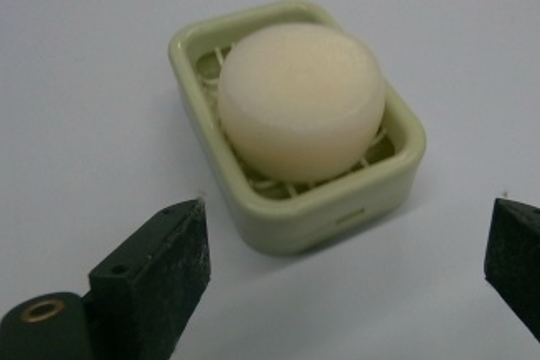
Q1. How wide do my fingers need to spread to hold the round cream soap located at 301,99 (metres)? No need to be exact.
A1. It measures about 0.07 metres.

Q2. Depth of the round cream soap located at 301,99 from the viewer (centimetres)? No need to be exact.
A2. It's roughly 13 centimetres from the lens.

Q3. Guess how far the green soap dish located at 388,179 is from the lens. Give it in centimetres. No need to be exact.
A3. Approximately 14 centimetres.

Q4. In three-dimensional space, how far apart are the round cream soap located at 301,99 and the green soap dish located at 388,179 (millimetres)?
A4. 45 millimetres or so.

